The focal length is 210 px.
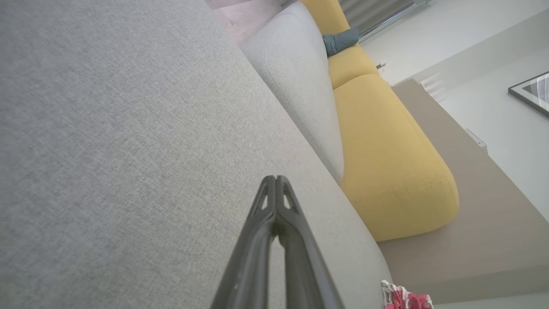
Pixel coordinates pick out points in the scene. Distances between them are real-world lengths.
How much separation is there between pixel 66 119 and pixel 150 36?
127mm

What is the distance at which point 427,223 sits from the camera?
2.567 feet

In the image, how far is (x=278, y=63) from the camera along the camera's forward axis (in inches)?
24.22

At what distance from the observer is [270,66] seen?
0.586 m

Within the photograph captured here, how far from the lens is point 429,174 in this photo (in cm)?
70.3

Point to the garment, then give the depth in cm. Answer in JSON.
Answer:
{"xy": [405, 298], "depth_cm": 45.1}

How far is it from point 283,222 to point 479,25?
2543mm

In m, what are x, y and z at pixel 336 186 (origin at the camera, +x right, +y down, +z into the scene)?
(0.160, 0.059, 0.537)

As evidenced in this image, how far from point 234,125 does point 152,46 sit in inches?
4.43

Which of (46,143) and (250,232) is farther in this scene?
(46,143)

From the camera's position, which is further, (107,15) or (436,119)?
(436,119)

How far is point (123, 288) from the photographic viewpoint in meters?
0.121

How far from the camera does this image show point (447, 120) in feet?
3.856

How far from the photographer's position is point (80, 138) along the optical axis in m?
0.126

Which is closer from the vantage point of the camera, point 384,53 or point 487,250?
point 487,250

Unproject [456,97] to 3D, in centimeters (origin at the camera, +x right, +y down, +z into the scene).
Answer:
(145.5, -53.5, 162.3)

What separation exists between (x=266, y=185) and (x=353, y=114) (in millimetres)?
1227

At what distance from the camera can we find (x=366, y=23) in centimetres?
309.0
